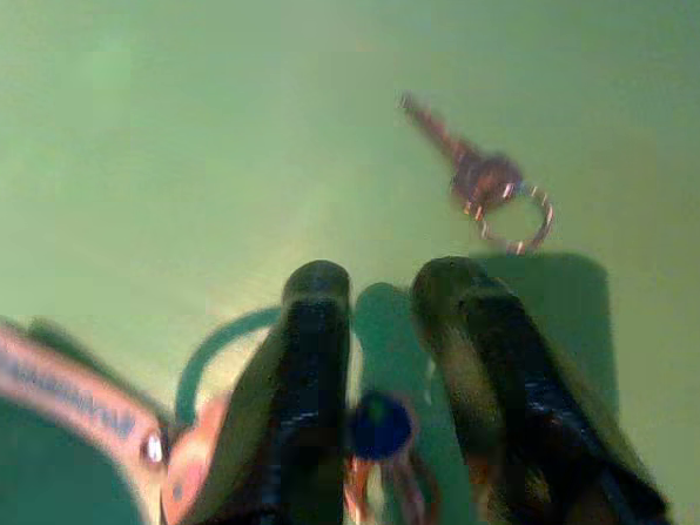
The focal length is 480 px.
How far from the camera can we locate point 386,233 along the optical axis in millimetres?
135

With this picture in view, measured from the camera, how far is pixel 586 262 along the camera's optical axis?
0.409 ft

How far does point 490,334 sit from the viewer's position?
70 millimetres

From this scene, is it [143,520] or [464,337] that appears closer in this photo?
[464,337]

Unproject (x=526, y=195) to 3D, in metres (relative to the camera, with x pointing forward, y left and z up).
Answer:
(0.130, -0.049, 0.018)

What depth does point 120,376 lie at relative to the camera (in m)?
0.14

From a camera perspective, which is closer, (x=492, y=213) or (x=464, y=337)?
(x=464, y=337)

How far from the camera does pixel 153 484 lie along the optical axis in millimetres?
126

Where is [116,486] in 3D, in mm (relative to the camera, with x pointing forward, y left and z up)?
(127, 62, -59)

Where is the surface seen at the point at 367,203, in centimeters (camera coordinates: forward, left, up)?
(13.8, -0.5, 1.7)

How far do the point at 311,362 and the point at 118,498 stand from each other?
3.69 inches

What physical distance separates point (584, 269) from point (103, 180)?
0.15m

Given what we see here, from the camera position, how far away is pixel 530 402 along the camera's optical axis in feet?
0.20

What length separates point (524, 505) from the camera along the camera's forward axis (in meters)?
0.06

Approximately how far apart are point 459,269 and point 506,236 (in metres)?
0.04

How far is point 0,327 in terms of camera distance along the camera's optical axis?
14.1 centimetres

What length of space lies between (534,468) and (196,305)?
106mm

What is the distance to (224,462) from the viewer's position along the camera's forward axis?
6.2 cm

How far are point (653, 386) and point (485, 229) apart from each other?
56mm

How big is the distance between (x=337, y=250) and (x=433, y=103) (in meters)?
0.05

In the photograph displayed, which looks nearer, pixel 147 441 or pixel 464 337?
pixel 464 337
